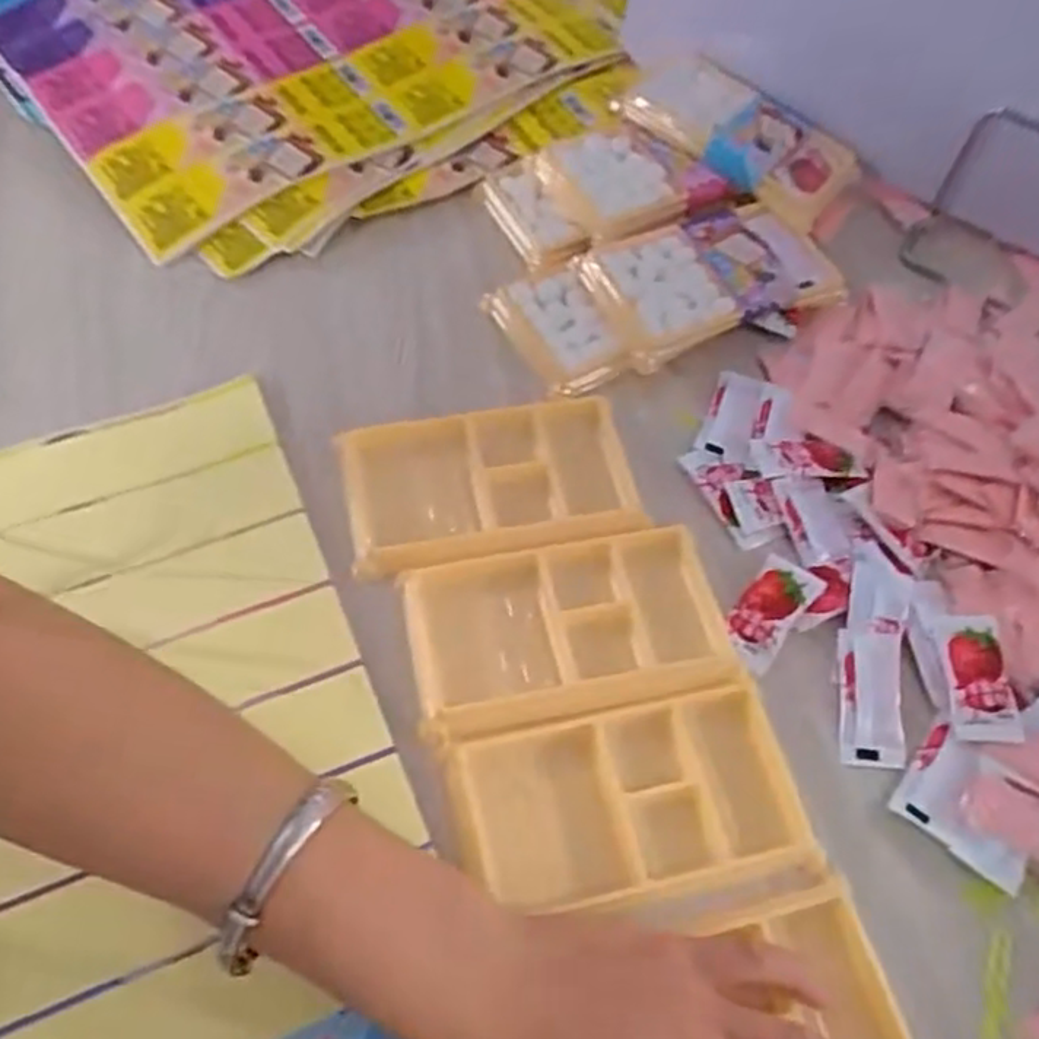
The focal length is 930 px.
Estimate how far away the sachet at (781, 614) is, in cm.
41.2
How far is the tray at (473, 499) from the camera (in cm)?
42.9
